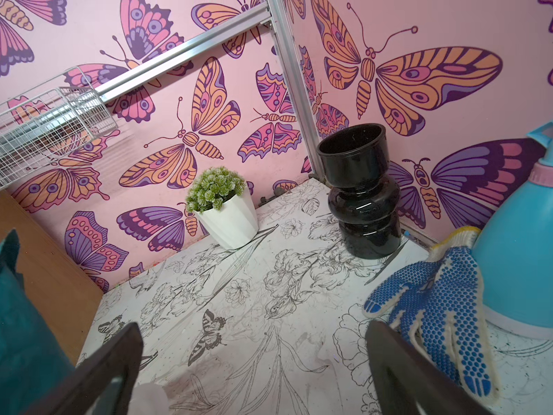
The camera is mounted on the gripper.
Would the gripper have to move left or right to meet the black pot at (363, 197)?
Right.
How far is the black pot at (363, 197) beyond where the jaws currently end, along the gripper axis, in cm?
Around 24cm.
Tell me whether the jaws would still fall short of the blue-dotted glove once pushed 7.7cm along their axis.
Yes.
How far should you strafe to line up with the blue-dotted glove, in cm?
Right: 19cm.
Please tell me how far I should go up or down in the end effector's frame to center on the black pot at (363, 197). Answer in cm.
Down: 6cm.
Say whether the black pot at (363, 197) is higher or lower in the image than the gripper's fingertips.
Higher.
